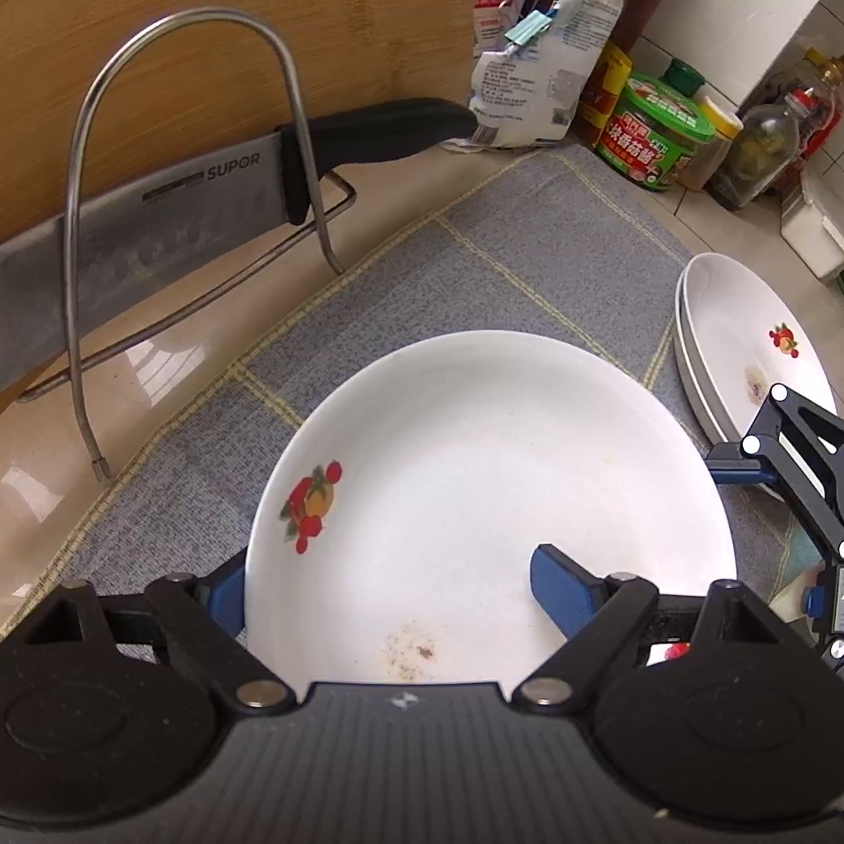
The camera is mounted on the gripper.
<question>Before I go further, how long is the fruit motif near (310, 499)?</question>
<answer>2.5 cm</answer>
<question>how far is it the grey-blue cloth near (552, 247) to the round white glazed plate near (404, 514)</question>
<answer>21.0 cm</answer>
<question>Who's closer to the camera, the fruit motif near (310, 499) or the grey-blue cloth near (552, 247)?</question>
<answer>the fruit motif</answer>
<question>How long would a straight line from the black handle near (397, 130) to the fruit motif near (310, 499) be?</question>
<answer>15.6 cm</answer>
